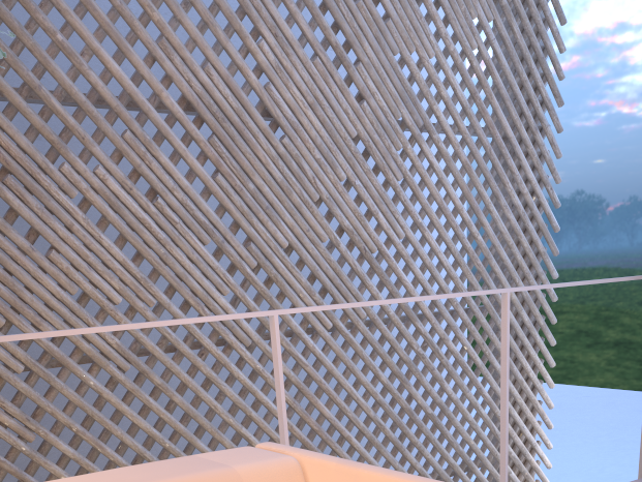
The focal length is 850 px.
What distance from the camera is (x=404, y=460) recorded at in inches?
158

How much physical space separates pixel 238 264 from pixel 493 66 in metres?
1.67

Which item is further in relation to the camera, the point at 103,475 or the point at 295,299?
the point at 295,299

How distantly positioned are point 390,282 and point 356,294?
205 mm

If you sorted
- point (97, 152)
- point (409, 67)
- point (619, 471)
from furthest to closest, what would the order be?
point (619, 471)
point (409, 67)
point (97, 152)

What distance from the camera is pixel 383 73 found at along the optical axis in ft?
12.9

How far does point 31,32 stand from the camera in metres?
3.04

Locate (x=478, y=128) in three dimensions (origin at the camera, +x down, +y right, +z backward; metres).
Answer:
(-0.46, 0.71, -4.34)

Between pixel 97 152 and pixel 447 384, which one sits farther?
pixel 447 384

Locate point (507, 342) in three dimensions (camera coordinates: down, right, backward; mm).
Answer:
(194, 388, -1846)

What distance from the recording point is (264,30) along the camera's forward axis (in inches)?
140

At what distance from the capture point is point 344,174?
3.78 meters

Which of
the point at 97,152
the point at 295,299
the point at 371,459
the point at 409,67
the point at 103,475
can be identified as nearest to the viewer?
the point at 103,475

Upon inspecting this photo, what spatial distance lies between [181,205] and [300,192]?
539 millimetres

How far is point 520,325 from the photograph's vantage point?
185 inches

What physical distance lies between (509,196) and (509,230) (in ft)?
0.70

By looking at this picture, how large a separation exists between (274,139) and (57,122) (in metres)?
1.28

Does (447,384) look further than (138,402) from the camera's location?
No

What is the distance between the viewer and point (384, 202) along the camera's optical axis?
3924mm

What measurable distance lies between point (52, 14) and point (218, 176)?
57.1 inches

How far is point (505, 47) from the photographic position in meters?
4.56

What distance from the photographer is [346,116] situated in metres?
3.81

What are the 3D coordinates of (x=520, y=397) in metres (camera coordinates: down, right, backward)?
(0.75, 1.05, -4.54)
